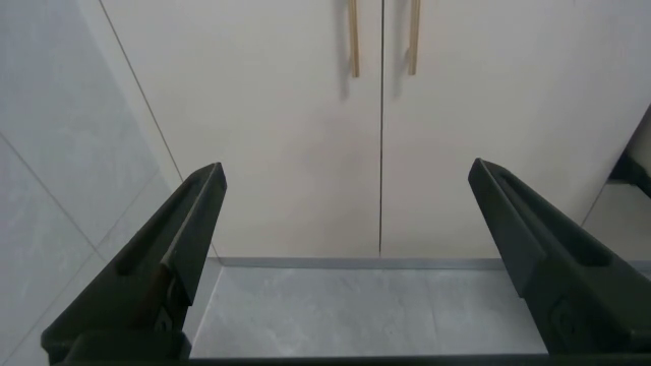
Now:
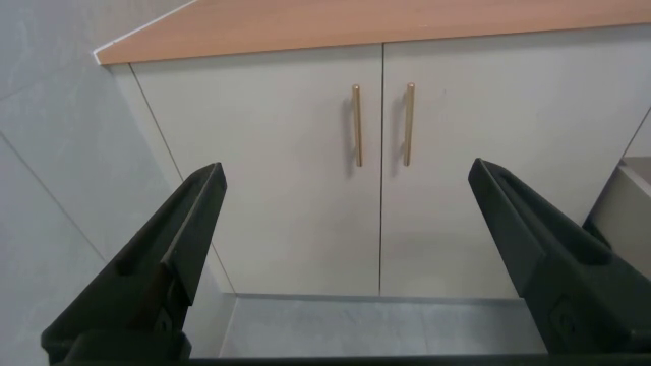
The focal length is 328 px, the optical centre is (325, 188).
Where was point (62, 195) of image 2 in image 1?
out of view
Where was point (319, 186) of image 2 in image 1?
[309, 112]
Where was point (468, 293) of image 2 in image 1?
[480, 253]
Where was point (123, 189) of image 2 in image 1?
[72, 102]
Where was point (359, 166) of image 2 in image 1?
[356, 77]
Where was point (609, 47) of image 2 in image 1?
out of view
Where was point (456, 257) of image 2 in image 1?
[467, 206]
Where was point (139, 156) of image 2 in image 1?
[96, 69]
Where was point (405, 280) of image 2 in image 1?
[409, 236]
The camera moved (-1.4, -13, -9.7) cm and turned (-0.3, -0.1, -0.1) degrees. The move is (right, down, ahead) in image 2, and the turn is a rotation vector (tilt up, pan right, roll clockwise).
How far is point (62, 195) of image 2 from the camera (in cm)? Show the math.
Same point in image 1: out of view, so can't triangulate
Depth by eye ≈ 44.7 cm
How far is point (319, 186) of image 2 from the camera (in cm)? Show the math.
Same point in image 1: (309, 112)
Lens distortion: small
With the camera's turn undone = (309, 112) rotated by (0.3, 0.1, 0.1) degrees = (310, 110)
Shift in y = 110 − 186 = -76 px
Pixels from centre = 110 − 188 = -78 px
Depth = (focal length × move down − pixels from centre × move ahead) ÷ shift = (328 × (-13) − (-78) × (-9.7)) ÷ (-76) = (-4264 − 756.6) ÷ (-76) = -5020.6 ÷ (-76) = 66.1 cm
